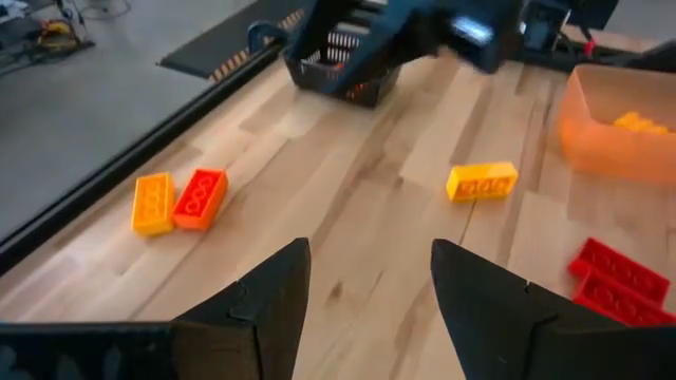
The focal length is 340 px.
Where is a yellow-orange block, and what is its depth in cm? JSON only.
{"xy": [484, 179], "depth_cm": 34.6}
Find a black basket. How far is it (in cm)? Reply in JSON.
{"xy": [315, 70], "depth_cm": 45.8}
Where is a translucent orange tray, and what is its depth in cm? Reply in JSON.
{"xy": [608, 91], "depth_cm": 42.3}
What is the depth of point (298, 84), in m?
0.494
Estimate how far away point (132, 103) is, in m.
1.917
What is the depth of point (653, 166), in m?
0.355
